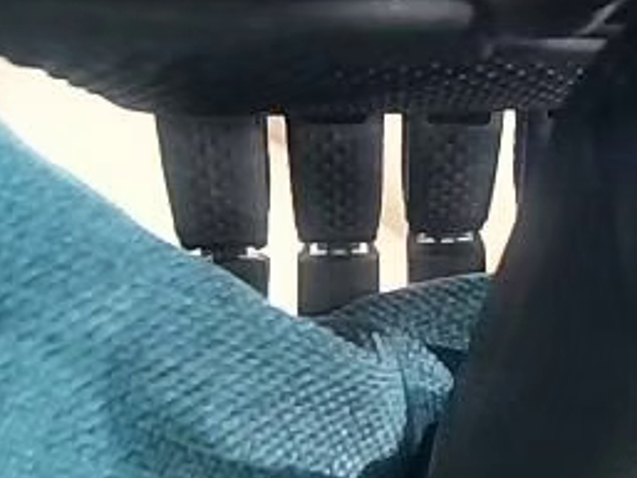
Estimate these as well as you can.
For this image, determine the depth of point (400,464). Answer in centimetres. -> 8.5 centimetres or so.
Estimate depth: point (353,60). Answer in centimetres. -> Somewhere near 7.5 centimetres.
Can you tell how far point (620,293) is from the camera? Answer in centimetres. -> Roughly 6.3 centimetres from the viewpoint.
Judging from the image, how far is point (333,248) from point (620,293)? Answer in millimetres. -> About 87 millimetres, straight-line.
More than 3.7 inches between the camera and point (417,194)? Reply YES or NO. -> YES
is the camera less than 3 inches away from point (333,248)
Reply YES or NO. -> NO
